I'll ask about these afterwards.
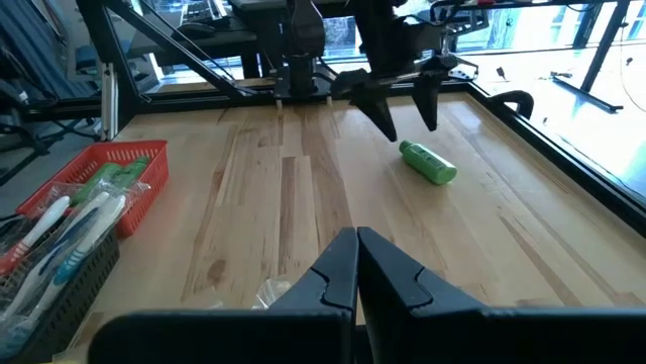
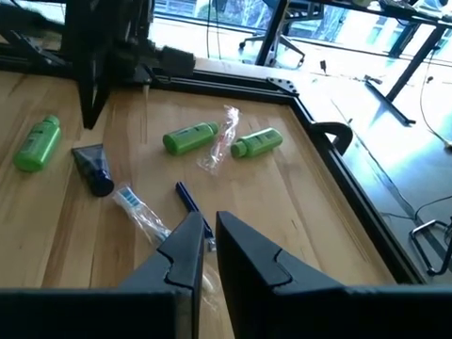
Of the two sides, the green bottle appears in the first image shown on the right.
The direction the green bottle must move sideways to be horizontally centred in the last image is right.
